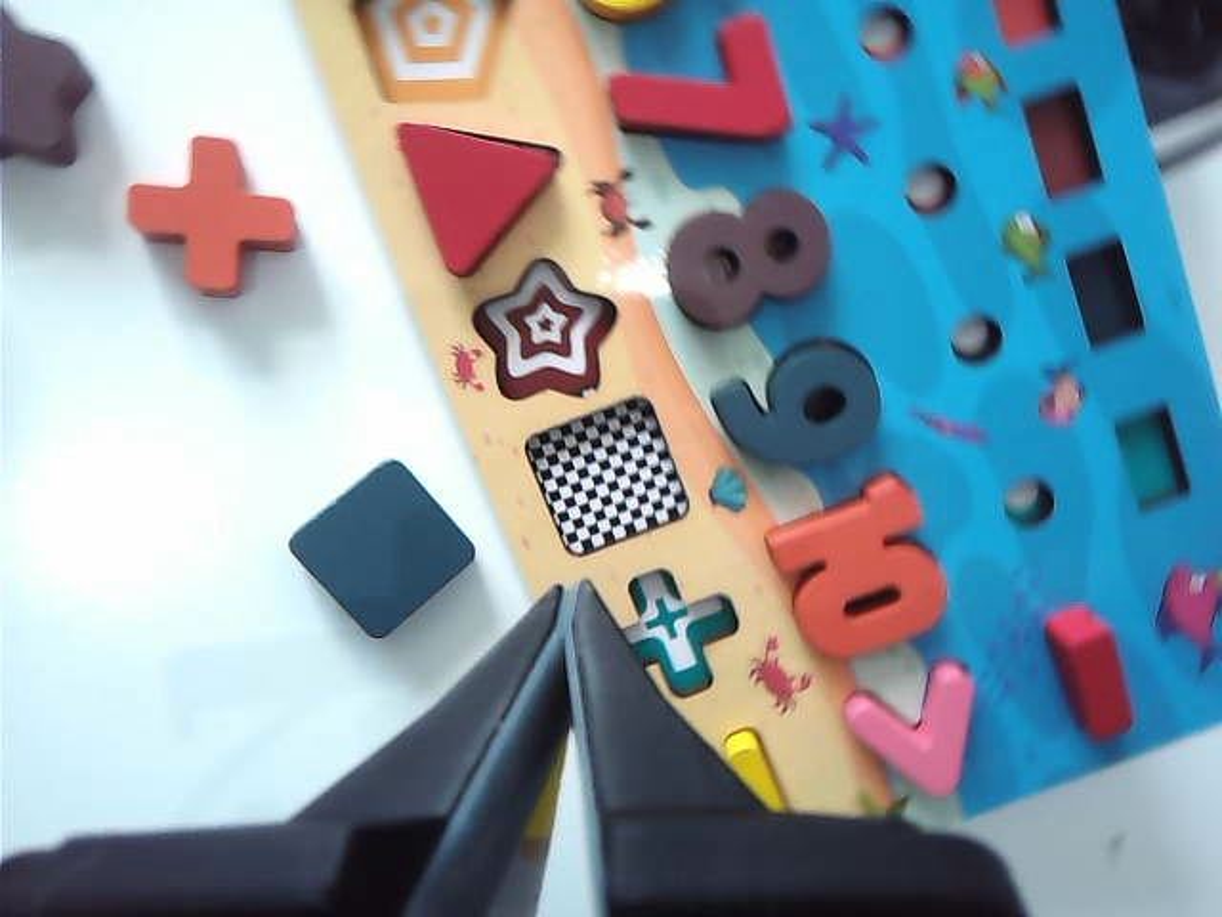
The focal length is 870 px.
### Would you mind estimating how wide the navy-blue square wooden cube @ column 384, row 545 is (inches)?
1.3 inches

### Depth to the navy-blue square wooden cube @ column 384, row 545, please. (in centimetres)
21.0 centimetres

